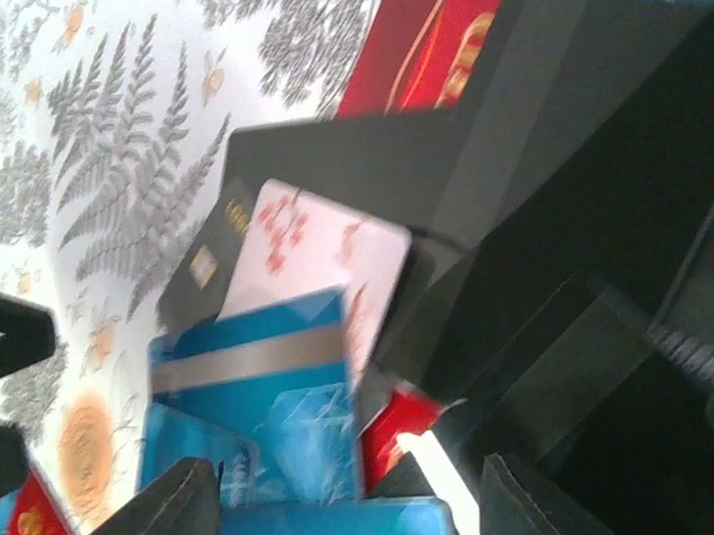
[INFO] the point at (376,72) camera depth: 15cm
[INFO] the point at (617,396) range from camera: 10cm
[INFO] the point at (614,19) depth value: 11cm
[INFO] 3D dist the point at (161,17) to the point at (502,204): 16cm
